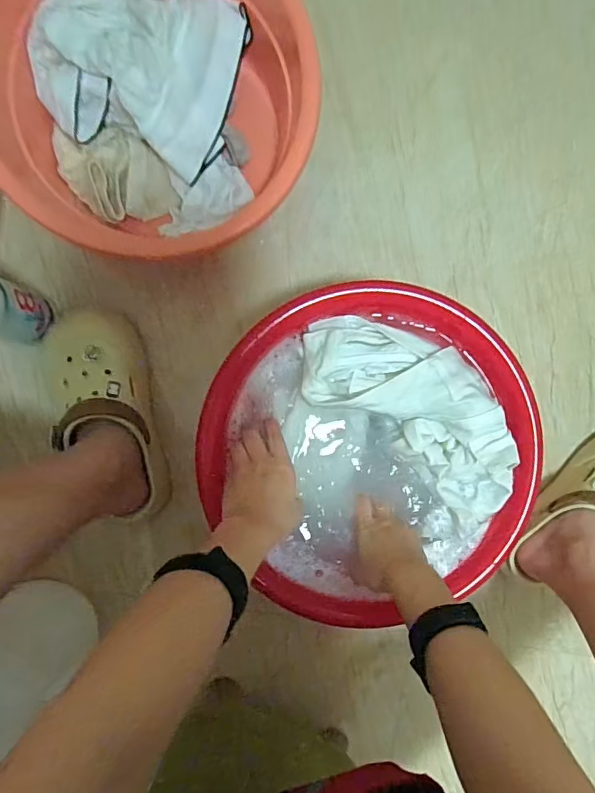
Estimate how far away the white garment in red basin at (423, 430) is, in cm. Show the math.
Opposite edges: (310, 327), (511, 493)
True span ≈ 28.1 cm
Span in the image = √((511 - 310)² + (493 - 327)²) = 261 px
Focal length ≈ 490 px
Distance from the camera = focal length · true span / span in the image = 490 · 28.1 / 261 = 52.8 cm
